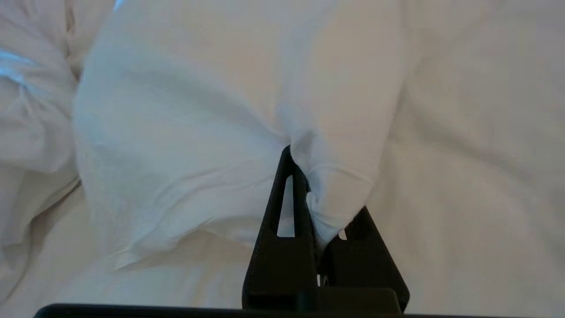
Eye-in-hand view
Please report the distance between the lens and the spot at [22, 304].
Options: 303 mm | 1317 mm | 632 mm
303 mm
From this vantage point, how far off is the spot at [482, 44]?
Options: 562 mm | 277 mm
277 mm
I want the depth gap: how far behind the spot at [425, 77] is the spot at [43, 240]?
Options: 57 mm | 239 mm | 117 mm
57 mm
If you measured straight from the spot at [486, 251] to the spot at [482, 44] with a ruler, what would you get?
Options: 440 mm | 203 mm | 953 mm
203 mm
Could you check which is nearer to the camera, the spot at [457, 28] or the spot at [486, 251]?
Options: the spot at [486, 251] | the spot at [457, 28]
the spot at [486, 251]
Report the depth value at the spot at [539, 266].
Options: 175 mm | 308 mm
175 mm
